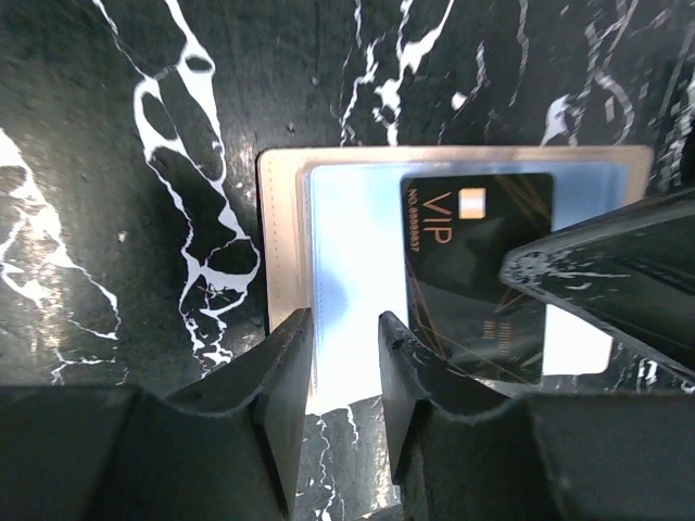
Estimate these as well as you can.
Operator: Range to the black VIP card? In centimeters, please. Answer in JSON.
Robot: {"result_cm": 16.6}
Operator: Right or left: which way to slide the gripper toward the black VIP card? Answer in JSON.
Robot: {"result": "right"}
